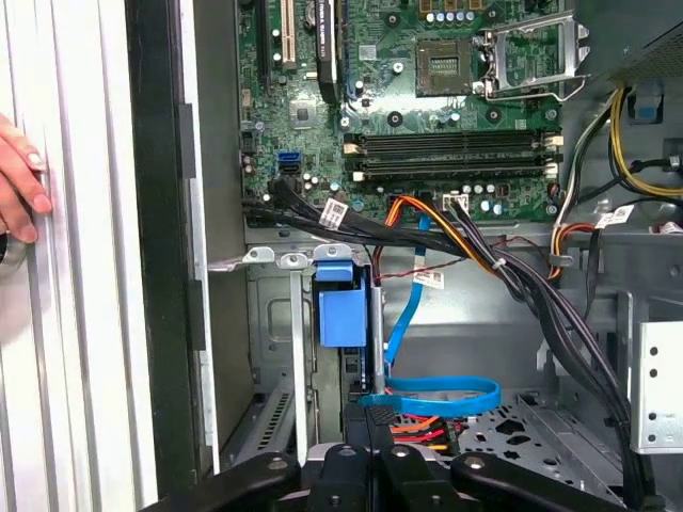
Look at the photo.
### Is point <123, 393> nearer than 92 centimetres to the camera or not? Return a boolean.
true

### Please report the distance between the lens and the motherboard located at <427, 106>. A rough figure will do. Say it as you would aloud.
thirty-three centimetres

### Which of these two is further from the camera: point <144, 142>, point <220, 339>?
point <220, 339>

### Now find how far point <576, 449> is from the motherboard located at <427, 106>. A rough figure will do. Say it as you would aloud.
twenty-six centimetres

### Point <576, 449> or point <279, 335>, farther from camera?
point <279, 335>

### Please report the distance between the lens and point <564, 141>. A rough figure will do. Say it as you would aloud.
thirty-three centimetres

